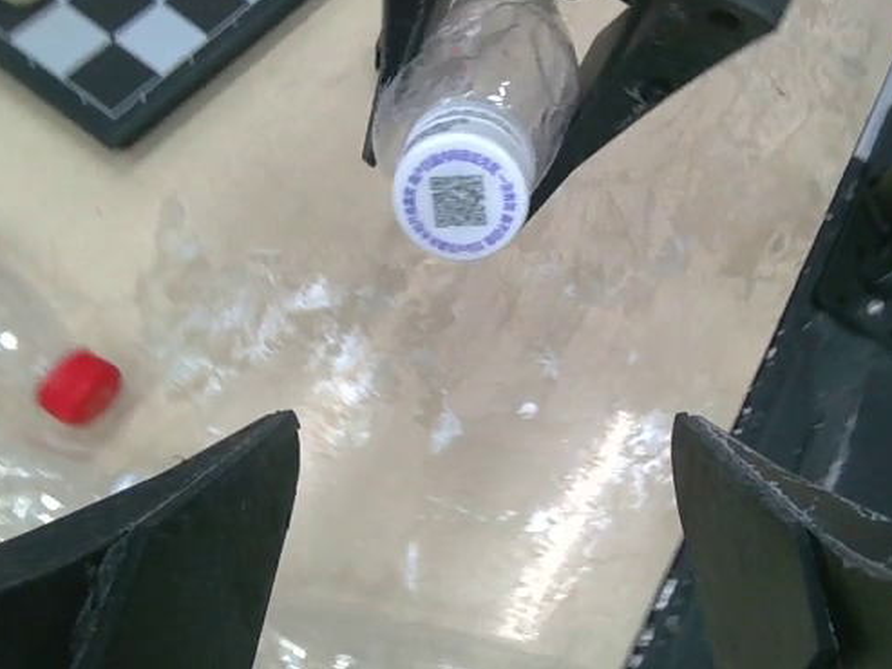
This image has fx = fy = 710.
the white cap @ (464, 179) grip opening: 2.8 cm
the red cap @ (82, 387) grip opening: 2.9 cm
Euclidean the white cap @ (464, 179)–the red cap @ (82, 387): 24.6 cm
